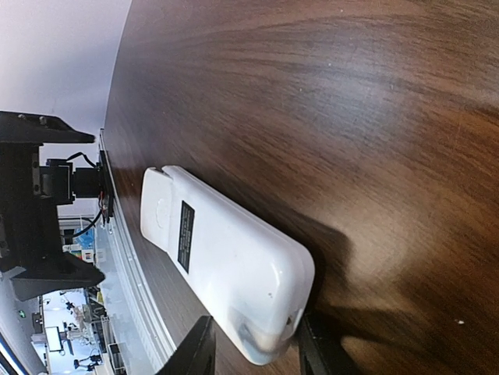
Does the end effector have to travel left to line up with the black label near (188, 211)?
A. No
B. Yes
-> B. Yes
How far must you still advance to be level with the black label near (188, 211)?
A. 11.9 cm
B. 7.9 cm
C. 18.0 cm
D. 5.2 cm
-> D. 5.2 cm
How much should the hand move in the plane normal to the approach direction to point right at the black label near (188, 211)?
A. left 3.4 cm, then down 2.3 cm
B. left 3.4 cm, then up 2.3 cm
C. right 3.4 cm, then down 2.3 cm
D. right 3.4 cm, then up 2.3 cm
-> B. left 3.4 cm, then up 2.3 cm
